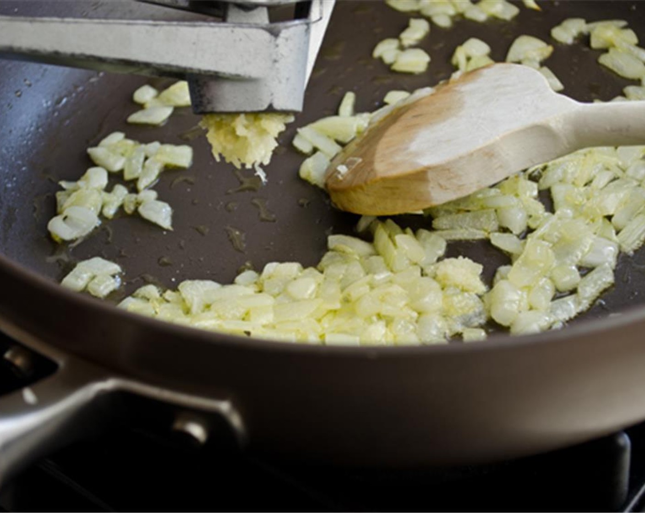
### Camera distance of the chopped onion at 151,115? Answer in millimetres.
431

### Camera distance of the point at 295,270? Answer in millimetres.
379

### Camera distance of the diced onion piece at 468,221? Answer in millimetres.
394

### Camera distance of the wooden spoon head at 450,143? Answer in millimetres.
379

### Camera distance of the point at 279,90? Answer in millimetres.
364

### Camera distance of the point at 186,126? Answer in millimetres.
429

